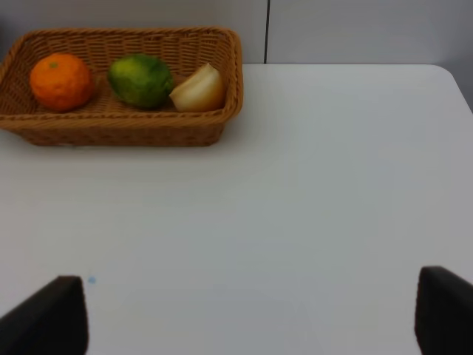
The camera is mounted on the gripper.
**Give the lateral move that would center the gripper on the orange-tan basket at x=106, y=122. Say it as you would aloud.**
left fourteen centimetres

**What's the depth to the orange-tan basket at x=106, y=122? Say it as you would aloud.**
forty-eight centimetres

